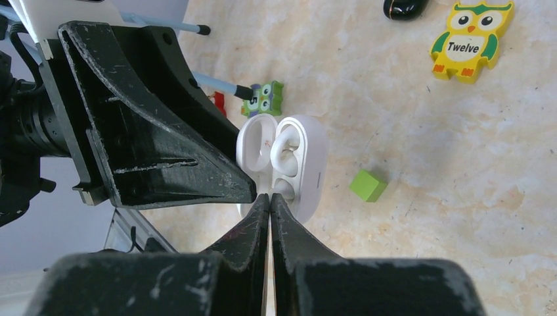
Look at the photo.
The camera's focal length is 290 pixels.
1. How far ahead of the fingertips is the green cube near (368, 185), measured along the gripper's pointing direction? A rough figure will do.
9 cm.
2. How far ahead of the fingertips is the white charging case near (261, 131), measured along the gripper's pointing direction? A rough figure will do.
3 cm.
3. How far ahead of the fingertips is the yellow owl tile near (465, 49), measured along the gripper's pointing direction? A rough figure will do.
16 cm.
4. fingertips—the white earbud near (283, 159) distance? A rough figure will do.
2 cm.
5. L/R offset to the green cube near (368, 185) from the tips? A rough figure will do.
10 cm right.
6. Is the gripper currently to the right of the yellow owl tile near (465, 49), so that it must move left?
No.
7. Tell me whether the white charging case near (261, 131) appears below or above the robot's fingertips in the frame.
Above.
